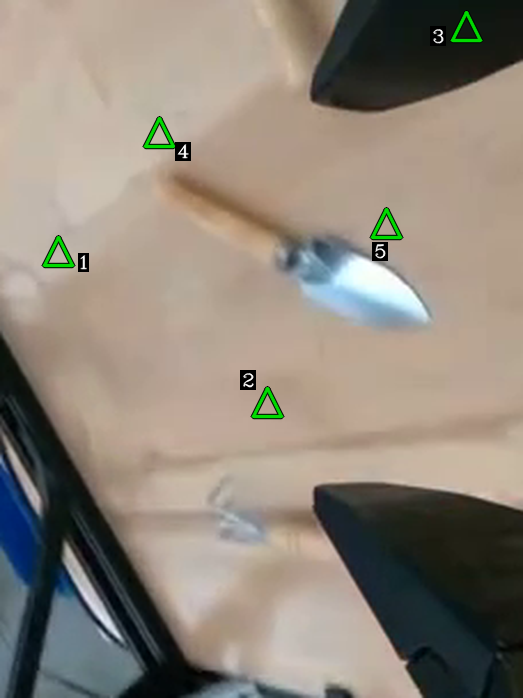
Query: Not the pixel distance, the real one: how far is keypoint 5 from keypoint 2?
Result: about 161 millimetres
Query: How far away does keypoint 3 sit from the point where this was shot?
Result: about 87 millimetres
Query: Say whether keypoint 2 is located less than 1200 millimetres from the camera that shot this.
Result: yes
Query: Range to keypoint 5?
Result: about 351 millimetres
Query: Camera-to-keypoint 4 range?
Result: about 422 millimetres
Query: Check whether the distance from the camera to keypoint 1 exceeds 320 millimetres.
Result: yes
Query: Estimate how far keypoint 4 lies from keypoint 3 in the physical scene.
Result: about 355 millimetres
